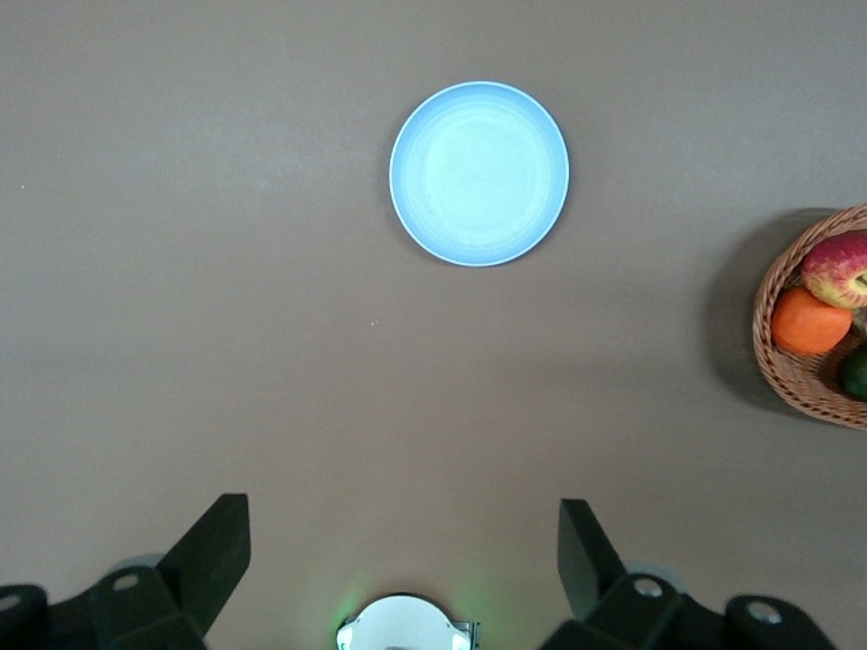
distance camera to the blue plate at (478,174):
59.6 centimetres
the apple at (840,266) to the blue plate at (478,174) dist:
37.2 centimetres
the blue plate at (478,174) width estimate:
20.0 centimetres
